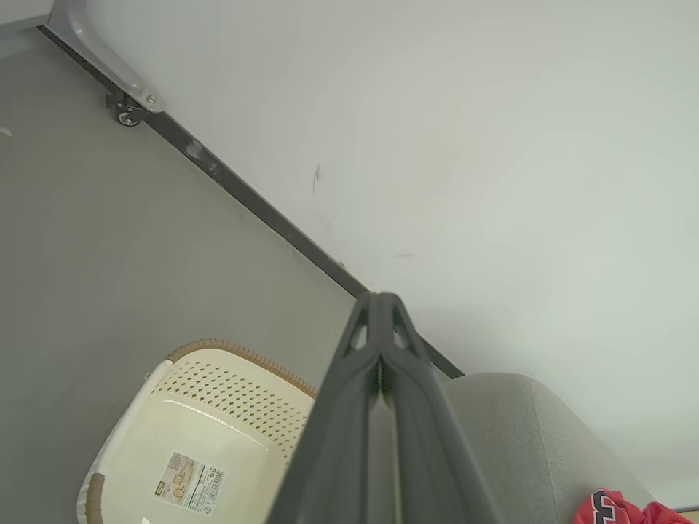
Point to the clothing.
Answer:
(619, 510)

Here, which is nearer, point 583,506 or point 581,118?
point 583,506

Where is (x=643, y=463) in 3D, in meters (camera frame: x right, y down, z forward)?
(1.186, 0.817, 1.227)

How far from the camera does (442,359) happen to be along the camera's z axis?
1055 mm

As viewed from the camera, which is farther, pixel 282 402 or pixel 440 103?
pixel 440 103

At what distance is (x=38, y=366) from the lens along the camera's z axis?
457mm

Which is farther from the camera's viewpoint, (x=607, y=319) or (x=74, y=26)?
(x=607, y=319)

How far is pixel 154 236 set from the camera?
660 millimetres

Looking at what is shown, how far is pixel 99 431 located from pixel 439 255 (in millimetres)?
696

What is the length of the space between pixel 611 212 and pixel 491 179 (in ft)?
0.87

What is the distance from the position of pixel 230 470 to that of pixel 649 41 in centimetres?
93.3

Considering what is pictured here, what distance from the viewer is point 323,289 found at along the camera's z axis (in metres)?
0.91

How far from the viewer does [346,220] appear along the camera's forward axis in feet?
2.73

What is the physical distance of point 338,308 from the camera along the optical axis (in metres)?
0.91

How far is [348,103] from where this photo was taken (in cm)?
67.1

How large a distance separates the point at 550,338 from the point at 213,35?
1.05 m

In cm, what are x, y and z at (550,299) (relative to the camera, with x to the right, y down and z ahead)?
(51.2, 9.5, 84.1)

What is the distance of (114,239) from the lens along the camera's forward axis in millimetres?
606
